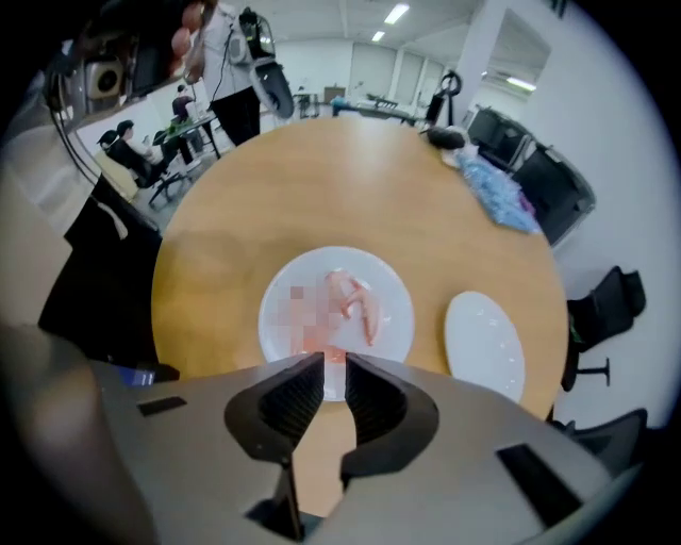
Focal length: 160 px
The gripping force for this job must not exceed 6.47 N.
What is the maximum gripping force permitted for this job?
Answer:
The maximum permitted gripping force is 6.47 N.
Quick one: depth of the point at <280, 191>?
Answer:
0.235m
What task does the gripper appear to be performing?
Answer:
Handling pink, food-like pieces
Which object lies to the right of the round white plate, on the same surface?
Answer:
Another white plate
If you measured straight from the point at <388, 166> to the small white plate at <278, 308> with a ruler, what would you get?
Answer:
0.338m
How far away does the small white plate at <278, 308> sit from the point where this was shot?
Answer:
0.149m
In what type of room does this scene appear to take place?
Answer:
An office-like room
